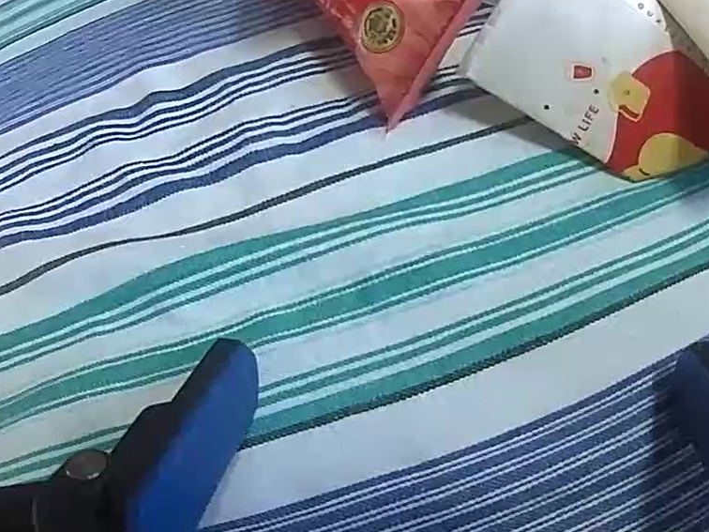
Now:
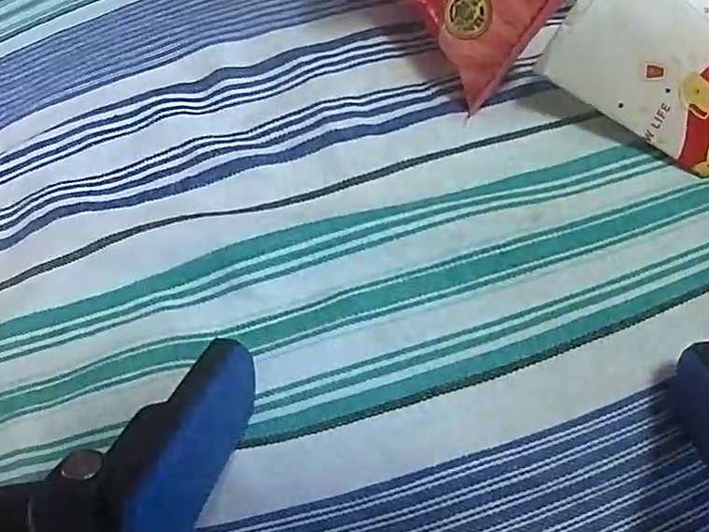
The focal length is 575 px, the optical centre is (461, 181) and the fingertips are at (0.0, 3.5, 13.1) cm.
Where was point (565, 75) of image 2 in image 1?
[490, 80]
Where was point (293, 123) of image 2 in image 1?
[217, 145]
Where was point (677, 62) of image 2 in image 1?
[606, 61]
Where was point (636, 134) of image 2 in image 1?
[564, 138]
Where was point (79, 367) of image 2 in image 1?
[21, 391]
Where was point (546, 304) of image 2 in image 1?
[463, 320]
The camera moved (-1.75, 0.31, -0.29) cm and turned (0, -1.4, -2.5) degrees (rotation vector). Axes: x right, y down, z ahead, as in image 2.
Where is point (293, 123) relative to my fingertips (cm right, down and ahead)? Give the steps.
Same point in image 1: (217, 145)
Lens distortion: too large to triangulate
Depth by eye ≈ 15.8 cm
Right of the camera ≈ -4.8 cm
Down from the camera ≈ -1.6 cm
Offset = (right, down, depth) - fingertips = (-4.8, -1.6, 15.8) - (0.0, 3.5, 13.1) = (-4.8, -5.1, 2.7) cm
If I closed now, would that point be between the fingertips? no
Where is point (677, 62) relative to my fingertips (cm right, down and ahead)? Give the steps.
Same point in image 1: (606, 61)
Lens distortion: too large to triangulate
Depth by eye ≈ 14.4 cm
Right of the camera ≈ 5.8 cm
Down from the camera ≈ -3.2 cm
Offset = (right, down, depth) - fingertips = (5.8, -3.2, 14.4) - (0.0, 3.5, 13.1) = (5.8, -6.7, 1.3) cm
If I closed now, would that point be between the fingertips? no
